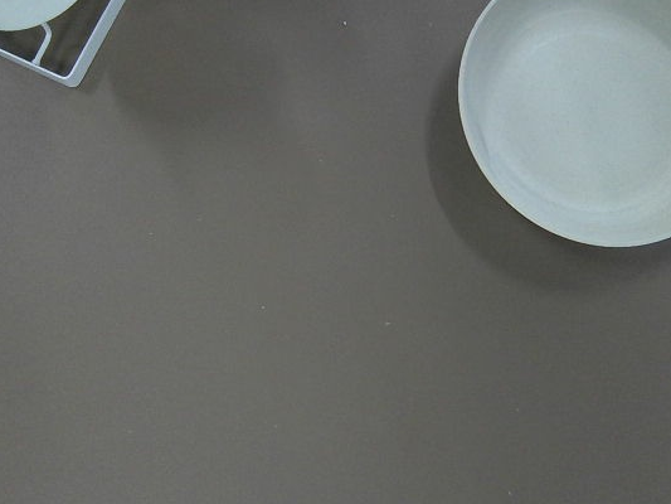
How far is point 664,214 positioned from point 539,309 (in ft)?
0.34

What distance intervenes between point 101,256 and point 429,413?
234 millimetres

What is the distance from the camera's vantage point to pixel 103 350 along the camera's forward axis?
0.37m

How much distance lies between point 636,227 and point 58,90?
0.39 meters

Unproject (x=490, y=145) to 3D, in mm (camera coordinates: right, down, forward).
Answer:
(104, -72, 394)

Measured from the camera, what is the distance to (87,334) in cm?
37.2

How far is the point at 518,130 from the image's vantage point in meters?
0.40

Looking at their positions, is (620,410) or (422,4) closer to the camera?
(620,410)

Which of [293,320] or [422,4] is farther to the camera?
[422,4]

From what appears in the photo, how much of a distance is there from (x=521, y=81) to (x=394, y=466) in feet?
0.89

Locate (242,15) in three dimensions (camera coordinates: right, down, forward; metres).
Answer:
(-0.064, -0.162, 0.403)

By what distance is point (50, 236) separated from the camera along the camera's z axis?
1.244 ft

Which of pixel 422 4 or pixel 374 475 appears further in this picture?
pixel 422 4

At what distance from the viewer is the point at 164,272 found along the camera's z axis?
0.38 metres

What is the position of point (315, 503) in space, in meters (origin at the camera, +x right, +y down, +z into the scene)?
(-0.013, 0.157, 0.364)

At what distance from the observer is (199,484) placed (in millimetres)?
363

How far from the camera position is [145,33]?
399mm

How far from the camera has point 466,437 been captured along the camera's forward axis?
37.3cm

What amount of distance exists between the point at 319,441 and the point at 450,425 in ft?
0.28

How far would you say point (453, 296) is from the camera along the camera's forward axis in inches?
15.13

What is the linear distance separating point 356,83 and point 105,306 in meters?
0.22
